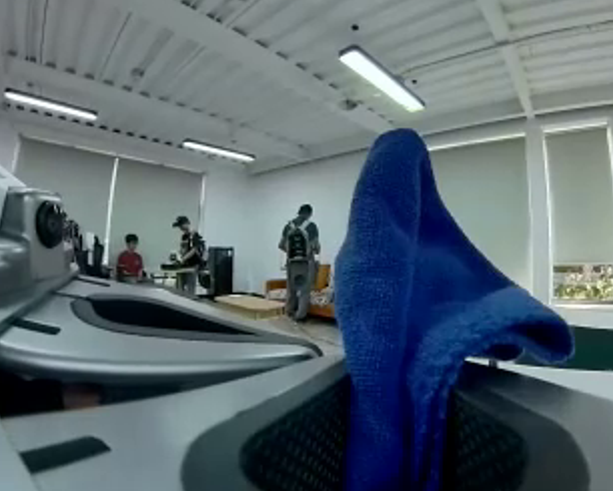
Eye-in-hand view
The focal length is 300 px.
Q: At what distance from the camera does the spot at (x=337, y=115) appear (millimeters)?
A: 3850 mm
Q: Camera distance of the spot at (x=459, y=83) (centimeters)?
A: 268.6 cm
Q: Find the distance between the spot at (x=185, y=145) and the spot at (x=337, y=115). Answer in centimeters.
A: 232.6 cm
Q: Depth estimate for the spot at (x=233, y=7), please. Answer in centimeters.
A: 202.6 cm
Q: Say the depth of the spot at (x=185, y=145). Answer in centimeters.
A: 447.6 cm
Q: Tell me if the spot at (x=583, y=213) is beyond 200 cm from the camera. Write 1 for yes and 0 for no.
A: 1
